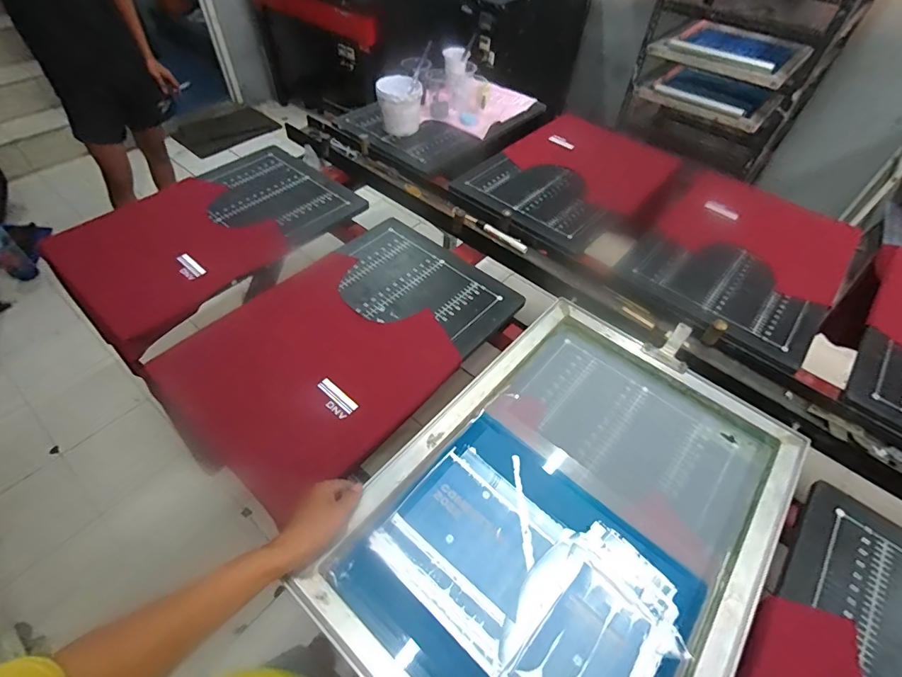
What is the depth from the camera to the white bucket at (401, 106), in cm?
128.9
